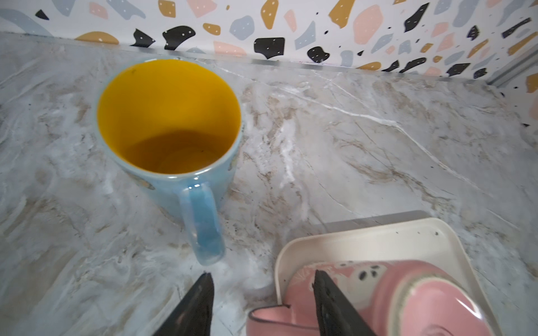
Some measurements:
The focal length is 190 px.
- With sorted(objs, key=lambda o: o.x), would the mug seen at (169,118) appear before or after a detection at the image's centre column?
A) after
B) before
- B
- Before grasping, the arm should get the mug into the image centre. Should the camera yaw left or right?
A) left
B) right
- A
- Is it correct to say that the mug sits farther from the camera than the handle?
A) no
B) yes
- B
